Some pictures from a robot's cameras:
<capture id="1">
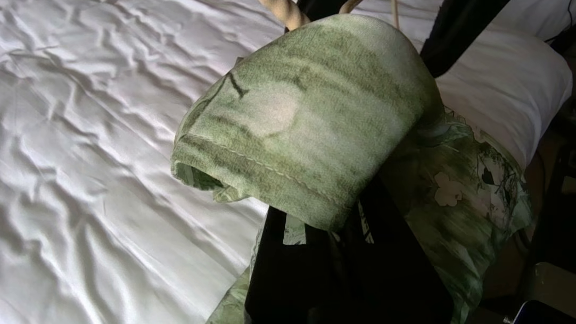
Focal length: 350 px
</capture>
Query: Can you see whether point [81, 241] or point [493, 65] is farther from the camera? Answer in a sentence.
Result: Point [493, 65] is further.
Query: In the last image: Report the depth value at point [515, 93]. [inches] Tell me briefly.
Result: Roughly 20.7 inches from the viewpoint.
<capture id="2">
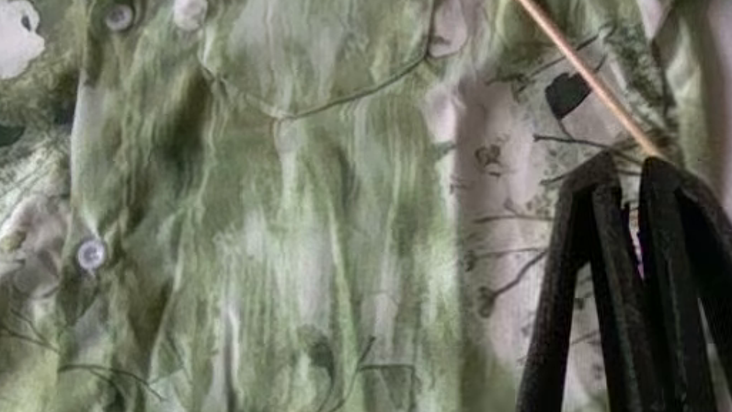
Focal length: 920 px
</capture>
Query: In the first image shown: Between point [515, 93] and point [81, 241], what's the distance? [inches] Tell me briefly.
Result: roughly 24.7 inches
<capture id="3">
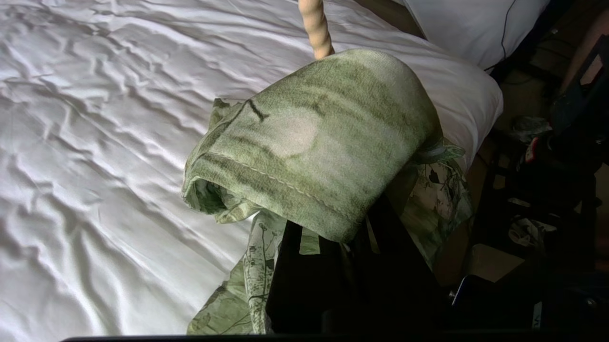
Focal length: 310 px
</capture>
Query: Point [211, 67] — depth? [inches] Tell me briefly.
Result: 21.2 inches.
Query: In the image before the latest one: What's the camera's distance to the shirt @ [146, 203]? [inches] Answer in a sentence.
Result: It's about 16.5 inches away.
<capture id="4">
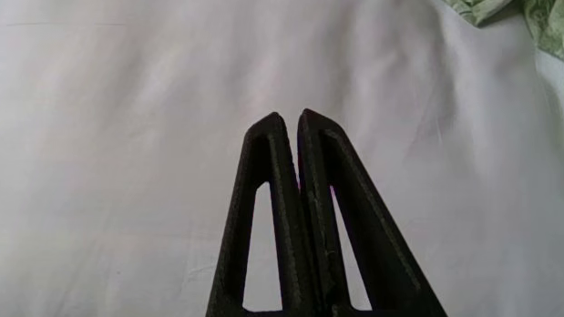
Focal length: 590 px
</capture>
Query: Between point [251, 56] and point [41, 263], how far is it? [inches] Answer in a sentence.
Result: I'd say 6.8 inches.
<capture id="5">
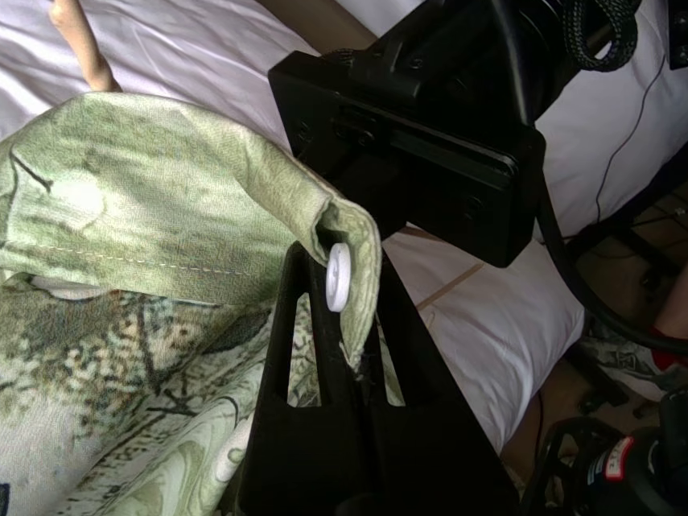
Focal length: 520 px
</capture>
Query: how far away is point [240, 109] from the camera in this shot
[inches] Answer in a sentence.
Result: It's about 23.0 inches away.
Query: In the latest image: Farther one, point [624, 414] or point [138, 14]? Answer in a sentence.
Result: It would be point [624, 414].
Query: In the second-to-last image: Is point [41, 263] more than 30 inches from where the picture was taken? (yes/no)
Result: No
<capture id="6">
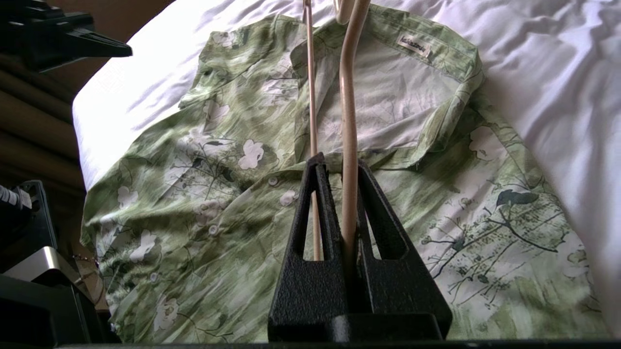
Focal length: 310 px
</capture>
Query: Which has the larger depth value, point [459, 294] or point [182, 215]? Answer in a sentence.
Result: The more distant is point [182, 215].
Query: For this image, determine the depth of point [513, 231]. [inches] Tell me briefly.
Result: 10.6 inches, roughly.
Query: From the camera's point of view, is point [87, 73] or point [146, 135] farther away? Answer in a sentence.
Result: Point [87, 73] sits farther back.
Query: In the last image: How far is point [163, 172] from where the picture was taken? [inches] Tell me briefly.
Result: Estimated at 19.6 inches.
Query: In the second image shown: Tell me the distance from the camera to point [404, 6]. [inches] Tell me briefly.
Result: Depth: 14.9 inches.
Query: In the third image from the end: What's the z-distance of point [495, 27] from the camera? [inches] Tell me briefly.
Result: 16.4 inches or so.
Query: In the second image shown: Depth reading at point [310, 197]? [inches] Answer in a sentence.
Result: Its depth is about 15.1 inches.
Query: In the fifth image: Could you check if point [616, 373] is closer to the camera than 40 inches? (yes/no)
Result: No
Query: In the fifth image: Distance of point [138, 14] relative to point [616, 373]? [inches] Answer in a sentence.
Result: I'd say 49.7 inches.
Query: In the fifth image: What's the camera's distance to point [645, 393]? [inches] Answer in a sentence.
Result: I'd estimate 50.6 inches.
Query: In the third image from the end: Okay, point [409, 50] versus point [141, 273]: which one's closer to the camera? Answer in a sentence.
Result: Point [141, 273] is nearer.
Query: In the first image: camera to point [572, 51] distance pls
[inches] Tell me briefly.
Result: 54.2 inches or so.
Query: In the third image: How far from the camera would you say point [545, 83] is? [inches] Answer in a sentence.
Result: I'd say 57.5 inches.
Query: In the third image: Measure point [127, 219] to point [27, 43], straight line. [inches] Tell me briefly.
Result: Best guess: 16.1 inches.
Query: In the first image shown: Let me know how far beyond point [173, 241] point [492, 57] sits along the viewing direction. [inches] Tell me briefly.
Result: By about 6.4 inches.
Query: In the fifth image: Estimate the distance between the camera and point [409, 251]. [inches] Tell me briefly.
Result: Roughly 22.0 inches.
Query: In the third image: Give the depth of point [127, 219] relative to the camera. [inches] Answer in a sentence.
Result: The camera is 15.8 inches from point [127, 219].
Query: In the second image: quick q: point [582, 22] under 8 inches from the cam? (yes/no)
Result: No
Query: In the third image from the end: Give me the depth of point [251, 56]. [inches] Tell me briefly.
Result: Estimated at 14.3 inches.
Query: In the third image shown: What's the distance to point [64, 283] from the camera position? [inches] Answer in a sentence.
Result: The depth is 13.8 inches.
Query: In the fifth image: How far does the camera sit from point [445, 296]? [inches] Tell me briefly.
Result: Around 21.6 inches.
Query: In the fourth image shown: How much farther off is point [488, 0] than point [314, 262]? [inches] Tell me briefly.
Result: Looks like 12.7 inches.
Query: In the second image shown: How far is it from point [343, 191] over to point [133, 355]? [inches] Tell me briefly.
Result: Best guess: 4.5 inches.
